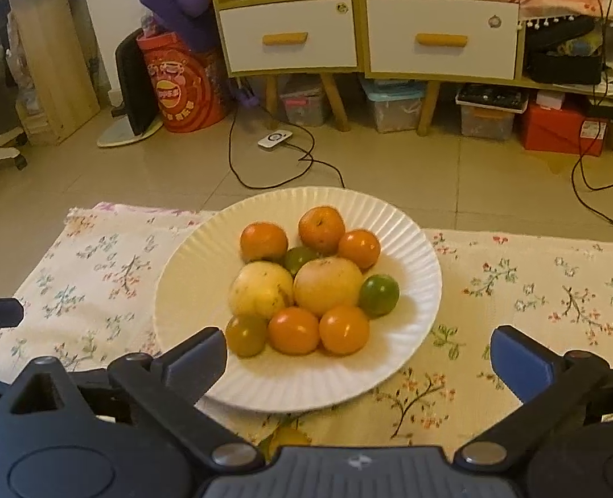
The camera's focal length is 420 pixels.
### So how far away from us is the surface at (x=279, y=415) in this picture? Roughly is fine. Spell it out.
twenty-seven centimetres

### The surface at (x=219, y=207) and the surface at (x=279, y=415): distance? Roughly is fine. Spell it out.
eighty centimetres

### Please compare the surface at (x=540, y=317) and the surface at (x=587, y=68) and say which is nearer to the camera.
the surface at (x=540, y=317)

